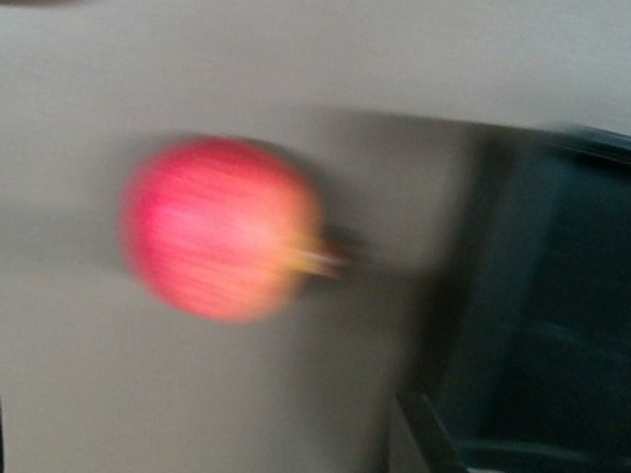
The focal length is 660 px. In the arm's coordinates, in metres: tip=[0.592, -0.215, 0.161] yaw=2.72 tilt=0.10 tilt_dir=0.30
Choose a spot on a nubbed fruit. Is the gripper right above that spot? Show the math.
Nubbed fruit: at (217, 231)
Spot straight below the gripper: (229, 298)
Gap right in the picture: about -0.004 m
Gap up in the picture: about 0.028 m
Picture right, in the arm's axes = (cos(yaw), sin(yaw)) = (cos(2.72), sin(2.72)) = (-0.912, 0.409)
Picture up, in the arm's axes = (-sin(yaw), cos(yaw)) = (-0.409, -0.912)
Move = gap right * picture right + gap up * picture up = -0.004 * (-0.912, 0.409) + 0.028 * (-0.409, -0.912) = (-0.008, -0.027) m
Goal = tip + move = (0.592, -0.215) + (-0.008, -0.027) = (0.584, -0.242) m
Length of the move = sqrt((-0.008)^2 + (-0.027)^2) = 0.028 m
Lined up (within 0.02 m)? 0.028 >= 0.02, so no
